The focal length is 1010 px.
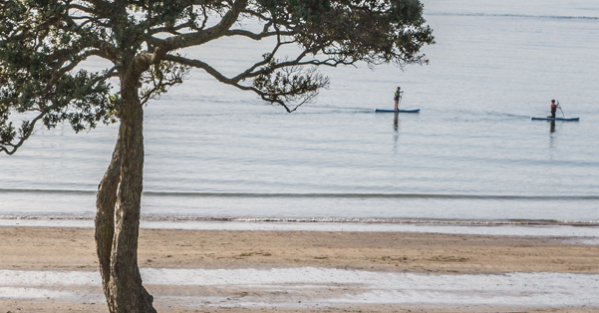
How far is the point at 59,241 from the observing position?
37239 millimetres

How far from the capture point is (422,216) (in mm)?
46683

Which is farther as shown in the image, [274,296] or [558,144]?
[558,144]

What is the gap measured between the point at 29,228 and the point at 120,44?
74.7 ft

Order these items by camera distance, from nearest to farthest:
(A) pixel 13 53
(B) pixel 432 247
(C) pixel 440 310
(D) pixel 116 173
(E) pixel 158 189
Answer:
(A) pixel 13 53, (D) pixel 116 173, (C) pixel 440 310, (B) pixel 432 247, (E) pixel 158 189

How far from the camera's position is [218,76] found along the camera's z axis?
21.4 meters

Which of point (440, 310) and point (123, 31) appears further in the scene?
point (440, 310)

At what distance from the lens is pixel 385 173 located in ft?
189

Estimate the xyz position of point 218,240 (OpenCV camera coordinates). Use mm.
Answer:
(-3099, 3220, 38589)

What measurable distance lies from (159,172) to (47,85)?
121 ft

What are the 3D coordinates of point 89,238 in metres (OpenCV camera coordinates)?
(-8.00, 3.13, 37.96)

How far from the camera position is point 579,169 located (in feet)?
201

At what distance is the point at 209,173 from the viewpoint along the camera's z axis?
55527 mm

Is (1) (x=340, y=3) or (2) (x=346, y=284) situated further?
(2) (x=346, y=284)

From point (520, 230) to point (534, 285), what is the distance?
995cm

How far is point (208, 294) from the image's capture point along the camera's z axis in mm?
30647

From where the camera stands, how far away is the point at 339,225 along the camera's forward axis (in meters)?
43.3

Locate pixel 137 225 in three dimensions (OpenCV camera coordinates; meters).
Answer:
(-3.50, 1.49, 21.55)

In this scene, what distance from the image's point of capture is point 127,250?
846 inches

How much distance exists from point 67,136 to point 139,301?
49928 mm

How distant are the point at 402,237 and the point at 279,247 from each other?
5694 mm

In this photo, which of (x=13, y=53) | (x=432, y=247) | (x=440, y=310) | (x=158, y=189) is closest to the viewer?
(x=13, y=53)

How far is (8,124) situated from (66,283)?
1122cm
